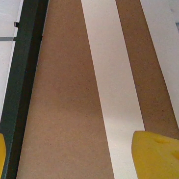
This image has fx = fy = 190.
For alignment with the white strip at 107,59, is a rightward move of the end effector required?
yep
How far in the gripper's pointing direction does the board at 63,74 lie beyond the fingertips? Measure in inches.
2.6 in or so.
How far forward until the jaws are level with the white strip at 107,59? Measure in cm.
6.1 cm in the pointing direction.
